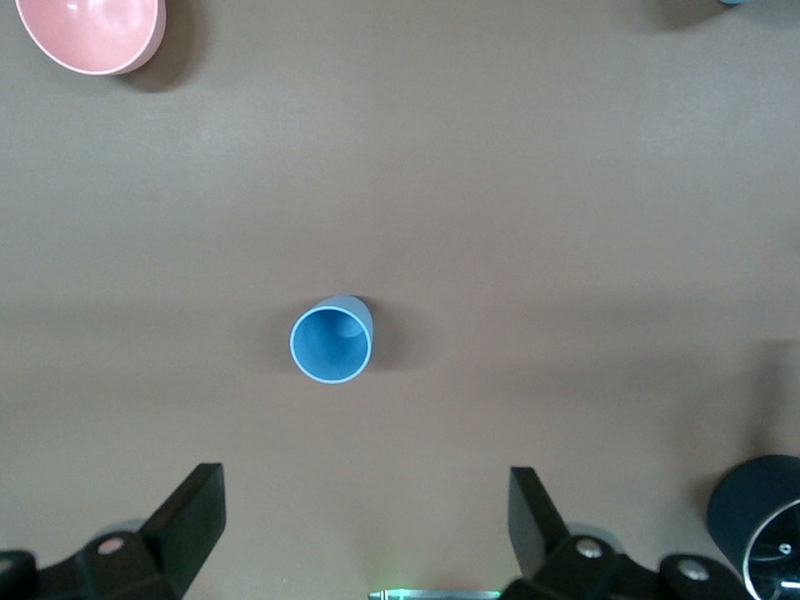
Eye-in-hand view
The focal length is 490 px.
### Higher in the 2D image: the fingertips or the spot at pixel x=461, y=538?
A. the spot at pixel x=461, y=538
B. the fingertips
B

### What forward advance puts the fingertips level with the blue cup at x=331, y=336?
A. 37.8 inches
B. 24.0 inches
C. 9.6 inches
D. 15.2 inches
D

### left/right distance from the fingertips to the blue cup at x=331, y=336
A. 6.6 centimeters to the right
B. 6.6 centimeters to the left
B

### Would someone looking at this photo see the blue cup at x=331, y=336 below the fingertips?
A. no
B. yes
A

